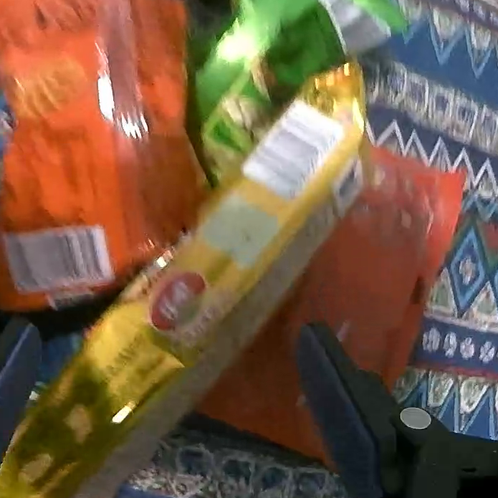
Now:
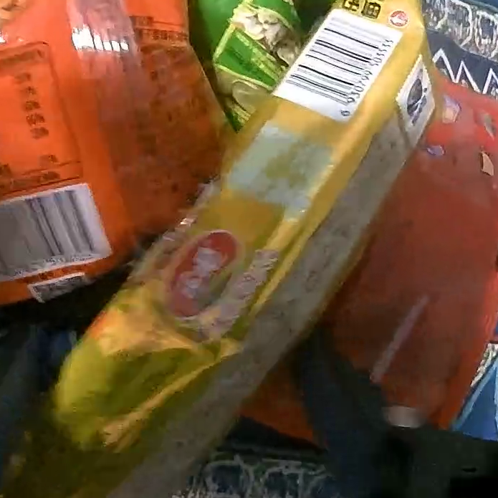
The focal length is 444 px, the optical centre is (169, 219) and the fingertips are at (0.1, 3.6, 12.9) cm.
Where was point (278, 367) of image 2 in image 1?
[235, 370]
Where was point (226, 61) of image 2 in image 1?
[211, 134]
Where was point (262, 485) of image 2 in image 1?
[221, 469]
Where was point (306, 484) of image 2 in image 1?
[256, 471]
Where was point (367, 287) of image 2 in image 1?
[302, 318]
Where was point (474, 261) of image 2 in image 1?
[393, 299]
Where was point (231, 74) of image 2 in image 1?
[215, 145]
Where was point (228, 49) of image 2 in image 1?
[214, 127]
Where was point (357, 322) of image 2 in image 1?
[298, 341]
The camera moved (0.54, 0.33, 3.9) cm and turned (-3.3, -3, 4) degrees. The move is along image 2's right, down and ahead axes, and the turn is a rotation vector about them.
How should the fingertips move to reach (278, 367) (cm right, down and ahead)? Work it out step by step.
Match in image 1: (235, 370)
Lens distortion: large, but it has little effect on this depth
Without the rotation = (235, 370) rotated by (3.3, 3, -4) degrees = (267, 338)
Disparity in y = 338 - 367 = -29 px
Pixels from centre = 338 - 219 = 119 px
Depth = (focal length × move down - pixels from centre × move ahead) / disparity = (444 × 0.33 - 119 × 3.9) / (-29) = (146.52 - 464.1) / (-29) = -317.58 / (-29) = 11.0 cm
Right of the camera ≈ 2.9 cm
Down from the camera ≈ 3.8 cm
Offset = (right, down, depth) - fingertips = (2.9, 3.8, 11.0) - (0.1, 3.6, 12.9) = (2.8, 0.2, -1.9) cm
Between the fingers? maybe
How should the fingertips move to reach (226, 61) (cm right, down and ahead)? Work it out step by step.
Match in image 1: (211, 134)
Lens distortion: too large to triangulate
Depth ≈ 11.7 cm
Right of the camera ≈ 1.6 cm
Down from the camera ≈ -4.4 cm
Offset = (right, down, depth) - fingertips = (1.6, -4.4, 11.7) - (0.1, 3.6, 12.9) = (1.5, -8.0, -1.2) cm
Between the fingers? no
